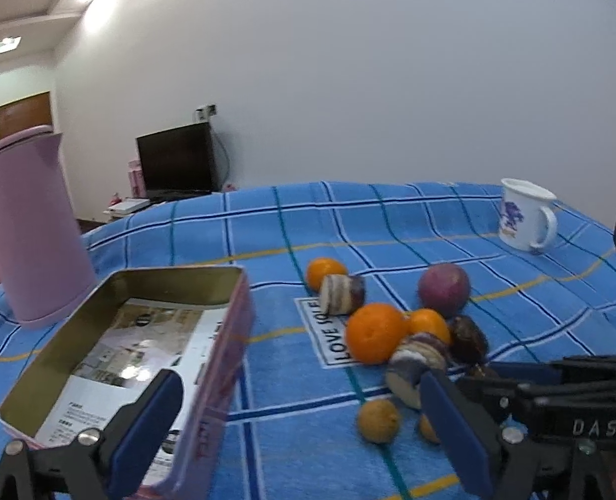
Find the pink tin box. Give the pixel, then the depth in centimeters.
(145, 346), 23.0 cm
Work out how far the white mug is from the camera's viewpoint. Answer in centimeters.
36.9 cm.
